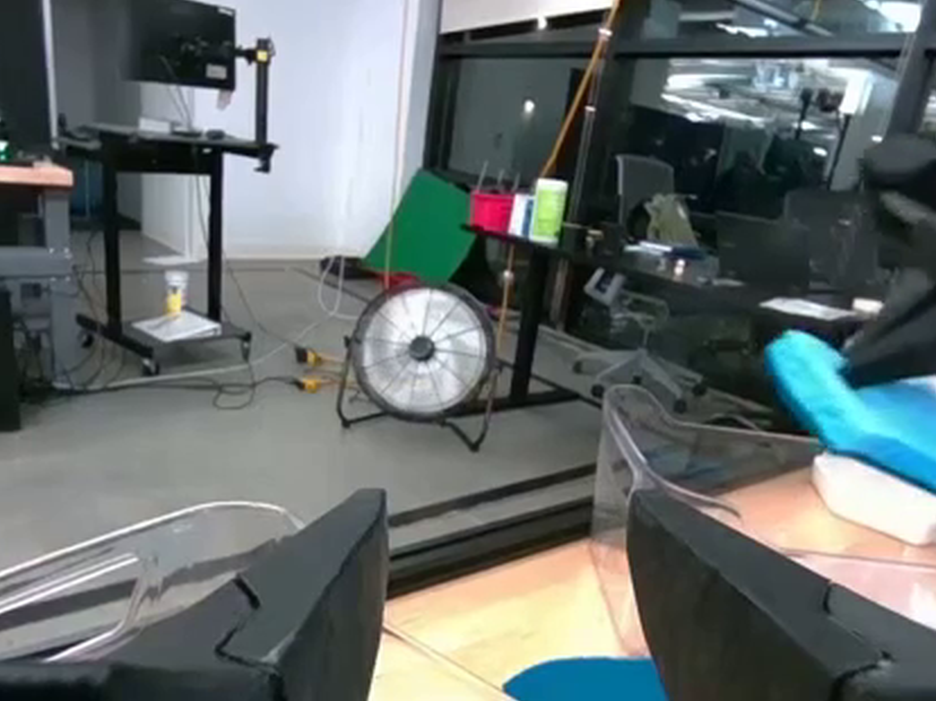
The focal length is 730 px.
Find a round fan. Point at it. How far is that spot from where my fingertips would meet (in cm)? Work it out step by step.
Where the fingertips would meet: at (504, 537), depth ≈ 11.0 cm
Round fan: at (421, 358), depth ≈ 241.1 cm
Forward = object depth - fingertip depth = 241.1 - 11.0 = 230.1 cm
Right of the fingertips ≈ -5.8 cm
Down from the fingertips ≈ -18.6 cm
Straight-line distance = √(forward² + right² + down²) = √(230.1² + (-5.8)² + (-18.6)²) = 230.9 cm
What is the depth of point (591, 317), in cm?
345.4
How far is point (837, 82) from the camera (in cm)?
305.8
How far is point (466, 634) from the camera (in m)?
0.384
